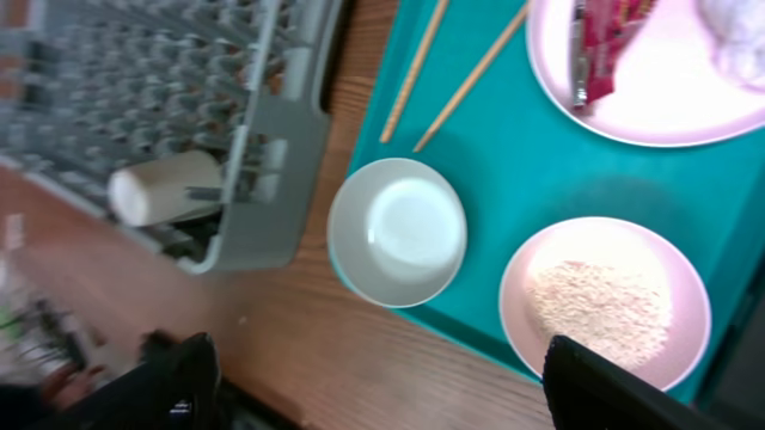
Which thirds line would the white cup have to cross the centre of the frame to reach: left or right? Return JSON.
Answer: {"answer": "right"}
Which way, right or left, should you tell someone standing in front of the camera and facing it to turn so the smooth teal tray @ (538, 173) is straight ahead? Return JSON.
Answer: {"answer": "left"}
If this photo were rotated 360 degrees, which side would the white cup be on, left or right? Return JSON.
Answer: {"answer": "left"}
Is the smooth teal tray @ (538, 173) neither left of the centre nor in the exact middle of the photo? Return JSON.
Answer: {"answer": "yes"}
